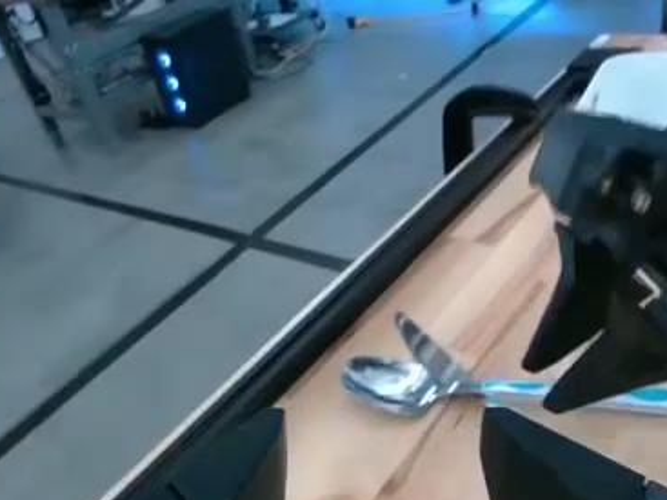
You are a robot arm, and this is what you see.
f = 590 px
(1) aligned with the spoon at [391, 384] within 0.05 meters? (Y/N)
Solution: N
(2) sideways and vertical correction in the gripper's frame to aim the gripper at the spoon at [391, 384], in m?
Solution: Right by 0.024 meters; down by 0.092 meters
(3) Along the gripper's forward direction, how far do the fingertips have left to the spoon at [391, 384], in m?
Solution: Approximately 0.220 meters
